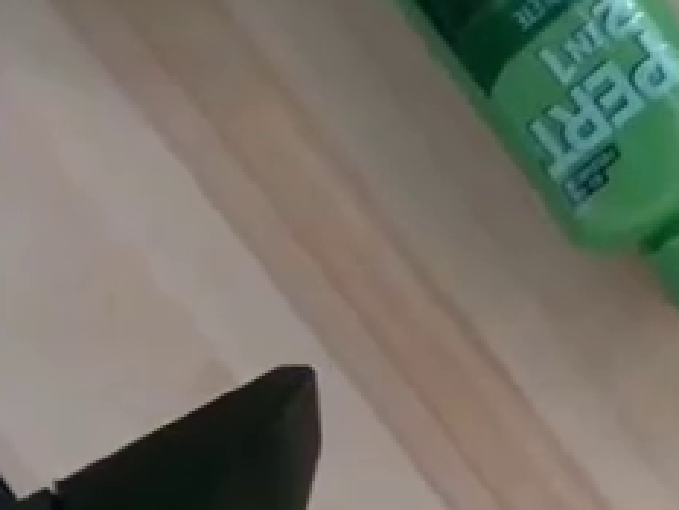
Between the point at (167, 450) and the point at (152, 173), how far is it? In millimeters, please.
114 mm
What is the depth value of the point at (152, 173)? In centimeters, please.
19.5 cm
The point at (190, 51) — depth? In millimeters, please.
191 mm
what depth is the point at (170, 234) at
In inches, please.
7.7 in
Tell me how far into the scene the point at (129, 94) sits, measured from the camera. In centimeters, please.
19.5 cm
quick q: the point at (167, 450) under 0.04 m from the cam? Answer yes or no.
no
